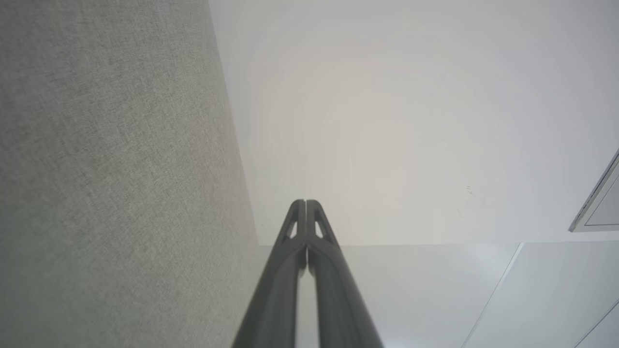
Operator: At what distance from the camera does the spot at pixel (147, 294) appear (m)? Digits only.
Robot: 0.189
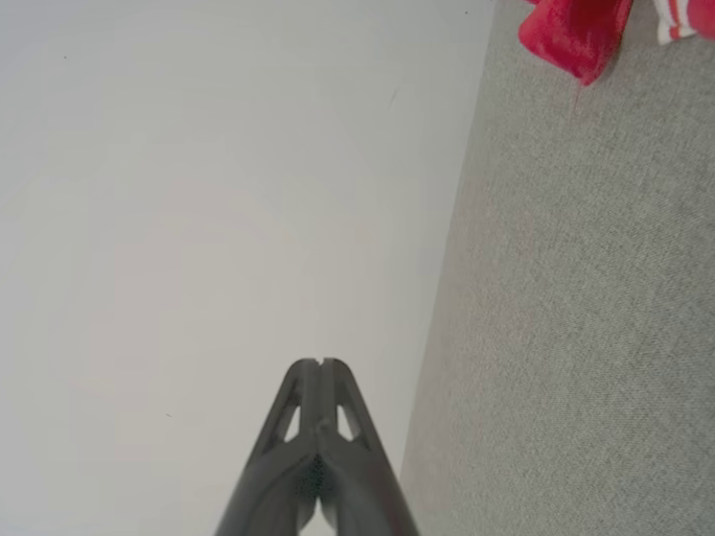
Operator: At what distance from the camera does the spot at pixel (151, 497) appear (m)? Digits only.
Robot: 0.763
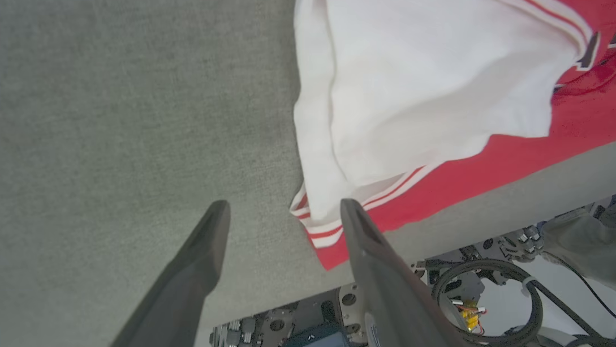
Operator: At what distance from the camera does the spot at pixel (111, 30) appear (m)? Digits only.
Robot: 0.127
